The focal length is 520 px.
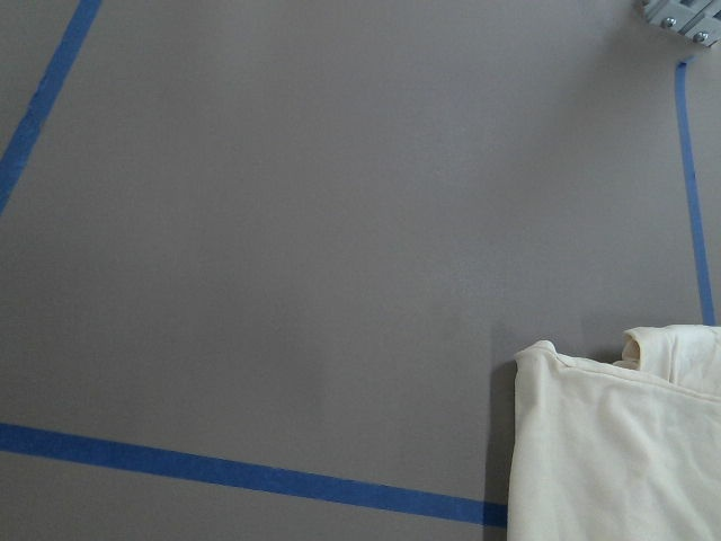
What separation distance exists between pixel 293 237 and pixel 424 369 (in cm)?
9.2

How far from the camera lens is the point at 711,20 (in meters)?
0.404

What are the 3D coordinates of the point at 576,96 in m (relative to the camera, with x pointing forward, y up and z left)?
(0.356, 0.121, -0.146)

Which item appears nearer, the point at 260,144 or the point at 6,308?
the point at 6,308

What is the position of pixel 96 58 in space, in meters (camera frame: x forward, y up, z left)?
(0.262, 0.108, 0.133)

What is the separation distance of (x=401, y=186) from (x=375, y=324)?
0.267 ft

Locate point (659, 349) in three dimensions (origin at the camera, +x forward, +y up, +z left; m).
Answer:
(0.286, -0.042, -0.163)

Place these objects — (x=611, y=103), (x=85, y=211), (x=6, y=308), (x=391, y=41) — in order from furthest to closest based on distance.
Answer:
(x=611, y=103)
(x=391, y=41)
(x=85, y=211)
(x=6, y=308)

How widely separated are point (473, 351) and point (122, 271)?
17.3 centimetres

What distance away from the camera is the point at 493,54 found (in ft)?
1.136

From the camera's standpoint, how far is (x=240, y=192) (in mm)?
260

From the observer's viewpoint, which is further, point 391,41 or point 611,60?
point 611,60

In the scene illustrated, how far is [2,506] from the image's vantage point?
0.625ft

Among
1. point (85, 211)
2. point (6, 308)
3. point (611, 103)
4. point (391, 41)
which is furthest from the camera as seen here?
point (611, 103)

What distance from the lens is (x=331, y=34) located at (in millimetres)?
312

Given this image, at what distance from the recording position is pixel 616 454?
10.34 inches

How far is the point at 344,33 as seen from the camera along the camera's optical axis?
31.5 centimetres

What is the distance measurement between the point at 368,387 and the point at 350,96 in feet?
0.540

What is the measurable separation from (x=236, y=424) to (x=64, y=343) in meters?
0.078

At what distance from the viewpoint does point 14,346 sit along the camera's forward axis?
8.23 inches

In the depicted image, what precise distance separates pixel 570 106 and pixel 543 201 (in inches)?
3.24

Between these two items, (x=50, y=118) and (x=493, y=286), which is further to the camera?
(x=493, y=286)

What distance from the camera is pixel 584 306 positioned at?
0.986 ft
